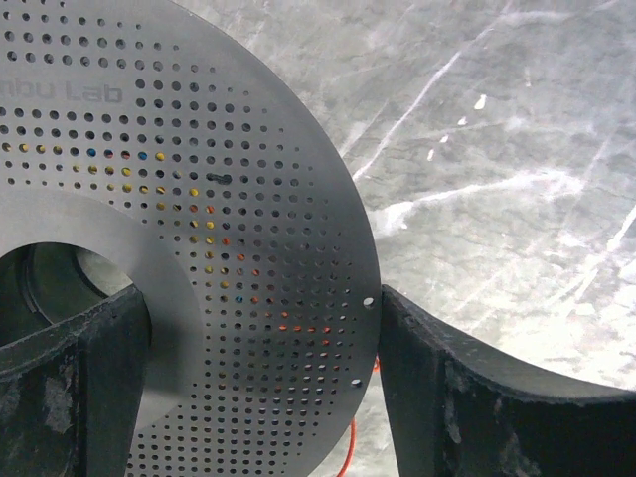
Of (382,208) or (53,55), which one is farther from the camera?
(382,208)

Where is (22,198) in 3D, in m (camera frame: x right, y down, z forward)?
(-0.079, -0.011, 0.108)

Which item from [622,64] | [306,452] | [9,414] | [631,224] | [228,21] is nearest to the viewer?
[9,414]

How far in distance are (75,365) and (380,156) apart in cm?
15.2

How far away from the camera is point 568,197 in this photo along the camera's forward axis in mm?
217

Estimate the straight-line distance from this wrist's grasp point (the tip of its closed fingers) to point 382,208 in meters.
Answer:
0.082

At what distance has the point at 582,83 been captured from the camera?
200 millimetres

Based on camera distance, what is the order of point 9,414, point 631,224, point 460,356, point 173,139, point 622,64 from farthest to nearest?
point 631,224
point 622,64
point 173,139
point 460,356
point 9,414

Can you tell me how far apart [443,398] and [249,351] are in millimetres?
65

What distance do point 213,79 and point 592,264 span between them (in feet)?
0.709

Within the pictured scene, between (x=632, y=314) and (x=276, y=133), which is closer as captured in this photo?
(x=276, y=133)

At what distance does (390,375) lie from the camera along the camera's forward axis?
0.125m

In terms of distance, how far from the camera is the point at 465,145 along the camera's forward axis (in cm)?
20.2

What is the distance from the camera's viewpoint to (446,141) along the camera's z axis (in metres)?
0.200

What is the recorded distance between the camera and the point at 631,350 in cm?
25.3

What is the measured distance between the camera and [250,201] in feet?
0.377

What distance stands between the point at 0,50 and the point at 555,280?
0.250m

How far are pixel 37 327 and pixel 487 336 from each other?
213 millimetres

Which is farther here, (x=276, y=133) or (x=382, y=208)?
(x=382, y=208)

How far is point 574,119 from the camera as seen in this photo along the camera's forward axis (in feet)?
0.671

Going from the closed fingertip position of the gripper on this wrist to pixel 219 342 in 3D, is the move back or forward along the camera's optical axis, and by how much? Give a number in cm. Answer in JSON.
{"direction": "back", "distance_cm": 2.1}

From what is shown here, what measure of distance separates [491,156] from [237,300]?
14.3 centimetres

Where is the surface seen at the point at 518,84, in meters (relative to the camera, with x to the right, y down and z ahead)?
(0.088, -0.068, 0.196)

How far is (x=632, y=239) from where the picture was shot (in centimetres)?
22.9

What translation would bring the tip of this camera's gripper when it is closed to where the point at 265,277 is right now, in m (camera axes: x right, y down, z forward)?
(0.003, -0.007, -0.026)

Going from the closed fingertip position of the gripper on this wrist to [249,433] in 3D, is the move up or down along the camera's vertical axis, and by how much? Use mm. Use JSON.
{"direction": "down", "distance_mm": 46}

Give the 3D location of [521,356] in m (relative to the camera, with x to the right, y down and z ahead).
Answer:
(0.112, 0.065, 0.245)
